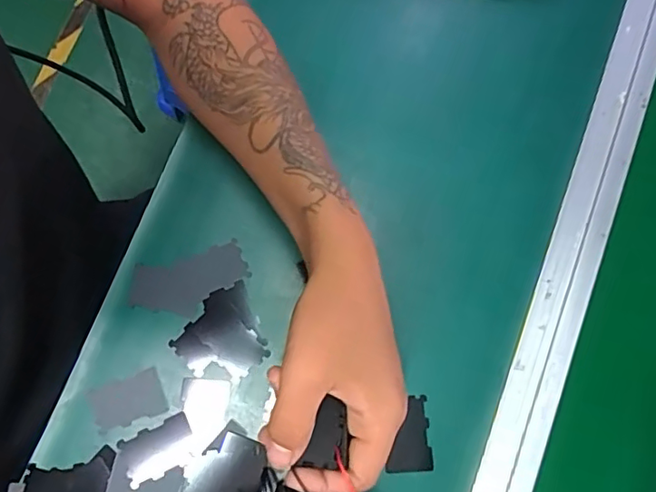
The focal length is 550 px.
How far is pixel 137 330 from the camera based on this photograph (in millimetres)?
400

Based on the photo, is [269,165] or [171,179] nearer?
[269,165]

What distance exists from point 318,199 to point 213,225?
11.6cm

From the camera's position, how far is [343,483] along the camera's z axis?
313 millimetres

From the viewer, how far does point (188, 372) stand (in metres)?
0.40

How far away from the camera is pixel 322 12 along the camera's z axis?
18.92 inches

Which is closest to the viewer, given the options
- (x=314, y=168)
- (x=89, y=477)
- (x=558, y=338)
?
(x=314, y=168)

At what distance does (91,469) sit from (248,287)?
0.560 feet

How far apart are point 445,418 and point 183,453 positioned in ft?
0.65

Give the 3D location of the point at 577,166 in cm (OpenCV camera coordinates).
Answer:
(19.5, -6.2, 44.3)

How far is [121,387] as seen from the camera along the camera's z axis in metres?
0.39

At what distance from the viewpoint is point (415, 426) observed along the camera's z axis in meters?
0.40

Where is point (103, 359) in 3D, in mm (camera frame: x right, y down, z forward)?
(-166, 84, 395)

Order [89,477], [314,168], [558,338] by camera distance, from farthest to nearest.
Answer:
[558,338] > [89,477] > [314,168]

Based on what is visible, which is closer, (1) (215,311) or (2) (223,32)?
(2) (223,32)

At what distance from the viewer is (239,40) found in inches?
14.12

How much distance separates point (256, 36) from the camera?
1.189 feet

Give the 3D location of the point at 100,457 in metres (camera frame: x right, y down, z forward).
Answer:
(-0.163, 0.152, 0.382)

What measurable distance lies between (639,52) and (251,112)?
33.7 cm

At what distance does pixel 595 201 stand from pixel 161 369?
356mm

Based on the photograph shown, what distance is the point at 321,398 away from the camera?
307 millimetres

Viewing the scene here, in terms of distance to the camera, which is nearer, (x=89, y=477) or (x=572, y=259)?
(x=89, y=477)

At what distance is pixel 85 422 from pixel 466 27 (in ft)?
1.44
